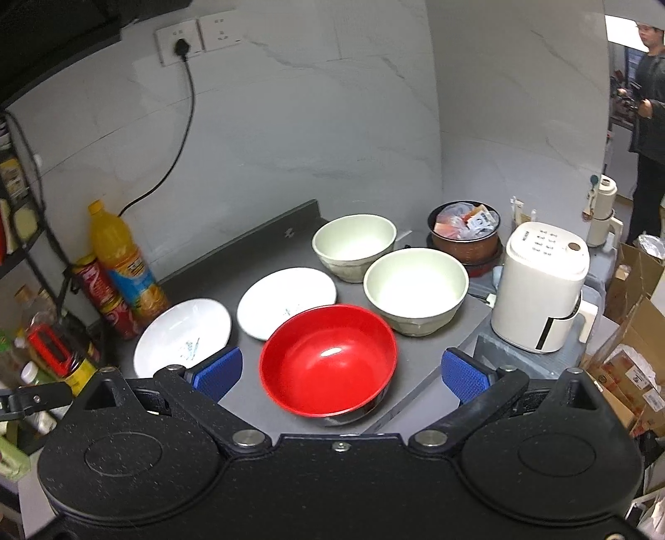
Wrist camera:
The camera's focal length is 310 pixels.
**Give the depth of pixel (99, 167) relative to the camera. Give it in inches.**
16.4

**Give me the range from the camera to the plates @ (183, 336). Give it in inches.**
19.8

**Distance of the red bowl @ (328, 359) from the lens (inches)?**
15.8

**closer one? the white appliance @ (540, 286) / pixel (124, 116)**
pixel (124, 116)

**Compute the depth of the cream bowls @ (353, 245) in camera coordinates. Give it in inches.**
23.8

